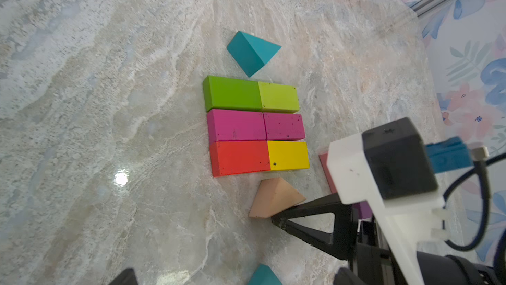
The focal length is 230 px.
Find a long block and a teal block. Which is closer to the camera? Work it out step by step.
Long block: pixel (236, 157), depth ≈ 21.7 cm
Teal block: pixel (252, 51), depth ≈ 24.0 cm
Depths: 21.7 < 24.0
Closer: long block
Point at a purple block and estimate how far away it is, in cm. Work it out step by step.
Location: (232, 126)
Endpoints: (235, 110), (237, 140)
Apparent span = √((237 - 235)² + (140 - 110)²) = 30 px
Real span ≈ 2.8 cm
Distance = focal length · real span / apparent span = 230 · 2.8 / 30 = 21.5 cm
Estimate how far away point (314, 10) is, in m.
0.371
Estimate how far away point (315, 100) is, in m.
0.326
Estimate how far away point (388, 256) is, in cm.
15.4
